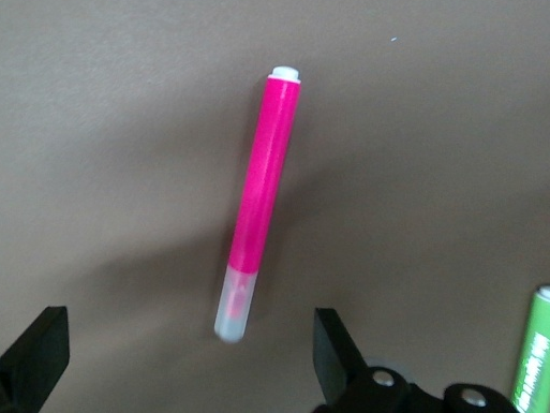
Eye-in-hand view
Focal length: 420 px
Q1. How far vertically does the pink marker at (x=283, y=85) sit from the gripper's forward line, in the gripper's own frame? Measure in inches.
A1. up 3.6

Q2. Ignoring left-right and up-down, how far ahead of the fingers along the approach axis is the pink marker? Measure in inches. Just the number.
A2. 0.7

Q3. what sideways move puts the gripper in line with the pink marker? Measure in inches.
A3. right 1.5

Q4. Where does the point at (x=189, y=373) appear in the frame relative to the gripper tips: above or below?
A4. below

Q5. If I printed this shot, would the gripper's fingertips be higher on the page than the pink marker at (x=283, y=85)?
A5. no

